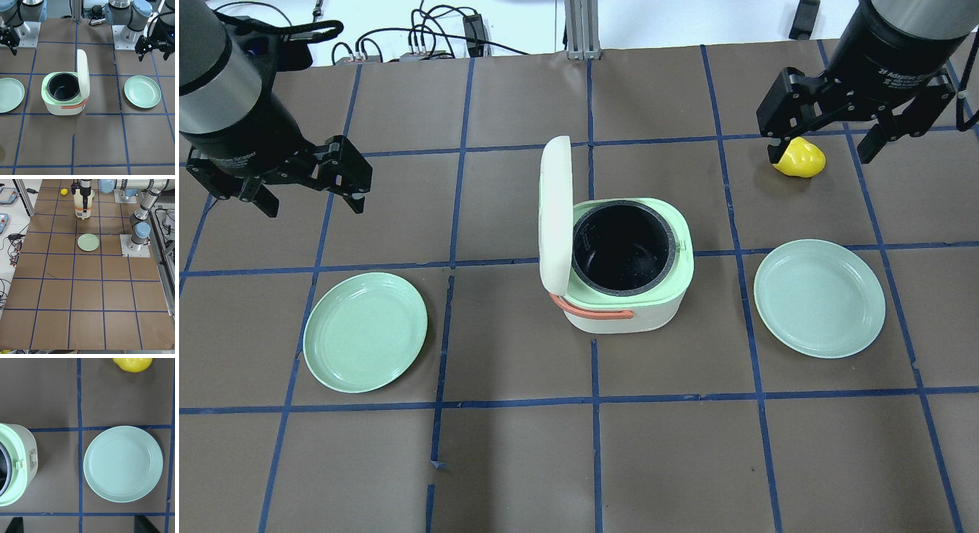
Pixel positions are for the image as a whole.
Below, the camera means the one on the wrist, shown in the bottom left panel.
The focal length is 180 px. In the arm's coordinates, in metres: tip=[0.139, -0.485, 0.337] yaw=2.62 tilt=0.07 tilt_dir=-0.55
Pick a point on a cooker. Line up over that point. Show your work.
Cooker: at (25, 443)
Going straight down, the gripper lands at: (77, 463)
Gap right in the picture ≈ -0.101 m
Gap up in the picture ≈ 0.061 m
Picture right, in the arm's axes = (cos(yaw), sin(yaw)) = (cos(2.62), sin(2.62)) = (-0.867, 0.498)
Picture up, in the arm's axes = (-sin(yaw), cos(yaw)) = (-0.498, -0.867)
Move = gap right × picture right + gap up × picture up = -0.101 × (-0.867, 0.498) + 0.061 × (-0.498, -0.867) = (0.057, -0.103) m
Target = tip + move = (0.139, -0.485) + (0.057, -0.103) = (0.196, -0.588) m
Distance to move = √(0.057² + (-0.103)²) = 0.118 m
Lined up to begin with (within 0.02 m)? 0.118 ≥ 0.02, so no
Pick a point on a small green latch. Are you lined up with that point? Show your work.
Small green latch: at (18, 464)
Going straight down, the gripper lands at: (77, 463)
Gap right in the picture ≈ -0.103 m
Gap up in the picture ≈ 0.025 m
Picture right, in the arm's axes = (cos(yaw), sin(yaw)) = (cos(2.62), sin(2.62)) = (-0.867, 0.498)
Picture up, in the arm's axes = (-sin(yaw), cos(yaw)) = (-0.498, -0.867)
Move = gap right × picture right + gap up × picture up = -0.103 × (-0.867, 0.498) + 0.025 × (-0.498, -0.867) = (0.077, -0.073) m
Target = tip + move = (0.139, -0.485) + (0.077, -0.073) = (0.216, -0.558) m
Distance to move = √(0.077² + (-0.073)²) = 0.106 m
Lined up (within 0.02 m)? 0.106 ≥ 0.02, so no
